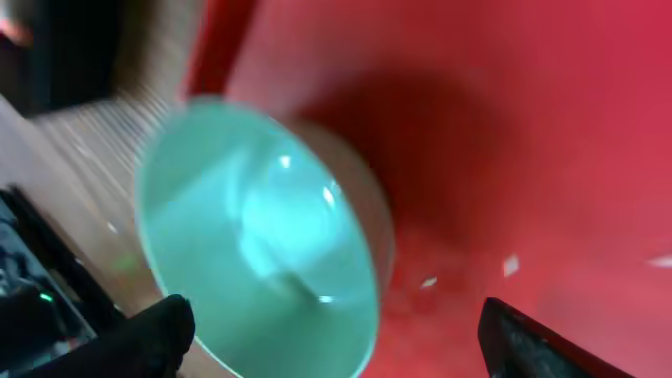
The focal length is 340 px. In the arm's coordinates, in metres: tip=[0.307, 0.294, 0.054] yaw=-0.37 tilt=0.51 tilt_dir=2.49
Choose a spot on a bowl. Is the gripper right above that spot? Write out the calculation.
Bowl: at (264, 252)
Spot straight below the gripper: (401, 232)
Error right in the image ≈ -0.072 m
Error up in the image ≈ -0.025 m
Image right, in the arm's axes = (cos(yaw), sin(yaw)) = (cos(-0.37), sin(-0.37)) = (0.932, -0.362)
Image up, in the arm's axes = (-sin(yaw), cos(yaw)) = (0.362, 0.932)
Move = error right × image right + error up × image up = -0.072 × (0.932, -0.362) + (-0.025) × (0.362, 0.932) = (-0.076, 0.003) m
New position = tip + move = (0.307, 0.294) + (-0.076, 0.003) = (0.231, 0.297) m
Distance to move = √((-0.076)² + 0.003²) = 0.076 m
Lined up (within 0.02 m)? 0.076 ≥ 0.02, so no
